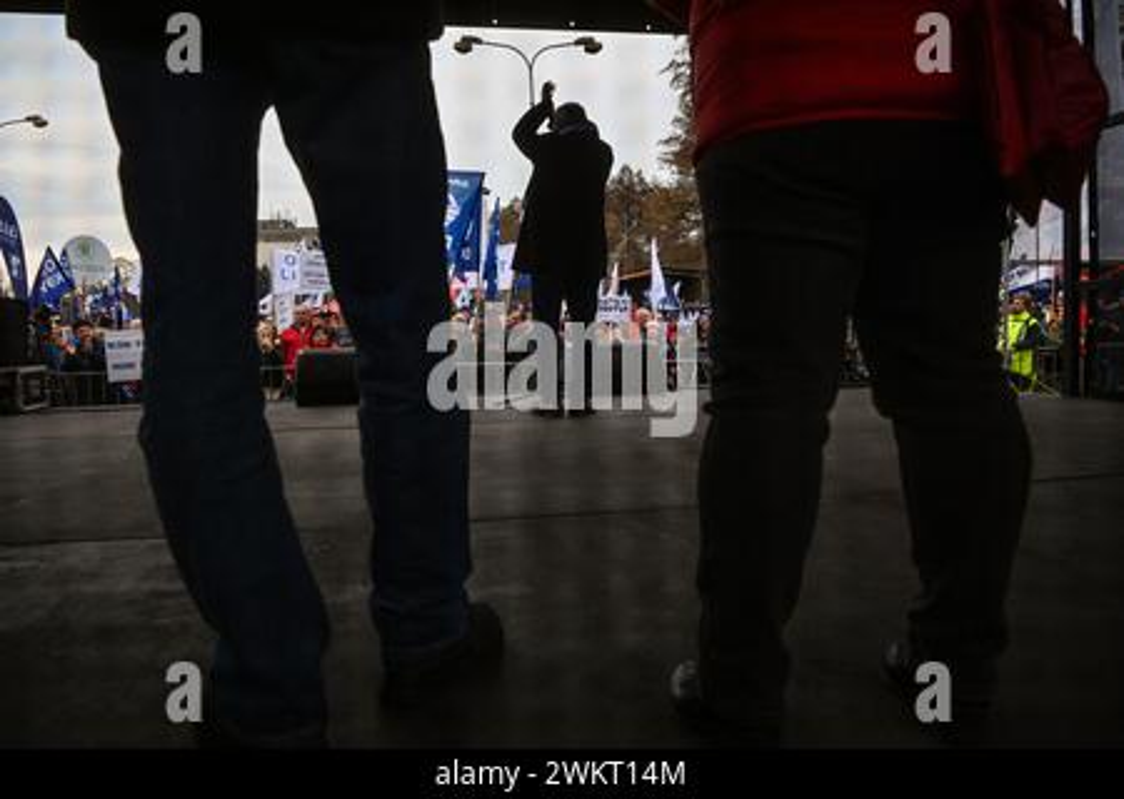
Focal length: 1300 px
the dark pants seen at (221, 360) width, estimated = 0.4m.
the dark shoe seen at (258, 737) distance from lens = 1.7m.
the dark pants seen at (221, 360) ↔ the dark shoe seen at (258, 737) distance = 0.5m.
